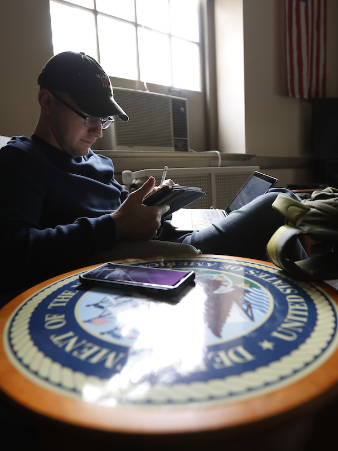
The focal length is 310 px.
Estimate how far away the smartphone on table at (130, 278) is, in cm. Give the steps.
Edge pixels: (82, 273), (194, 284)
Real span ≈ 21.3 cm
Span in pixels = sqrt((194 - 82)^2 + (284 - 273)^2) = 113 px
Distance from the camera = focal length * real span / span in pixels = 310 * 21.3 / 113 = 58.4 cm
